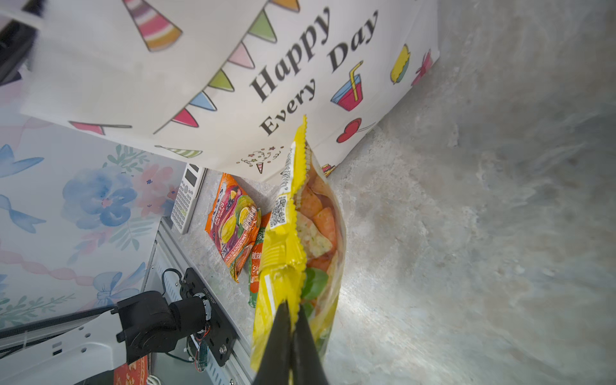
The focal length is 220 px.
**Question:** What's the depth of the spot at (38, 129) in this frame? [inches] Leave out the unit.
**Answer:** 15.8

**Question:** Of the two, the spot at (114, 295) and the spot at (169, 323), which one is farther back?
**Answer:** spot at (114, 295)

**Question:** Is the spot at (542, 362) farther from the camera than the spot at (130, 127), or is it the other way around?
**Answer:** spot at (542, 362)

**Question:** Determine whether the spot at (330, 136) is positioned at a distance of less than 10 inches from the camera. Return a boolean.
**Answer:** True

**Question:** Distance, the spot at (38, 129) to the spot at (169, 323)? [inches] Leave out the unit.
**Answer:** 16.4

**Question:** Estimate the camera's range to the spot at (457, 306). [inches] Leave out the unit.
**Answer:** 8.0

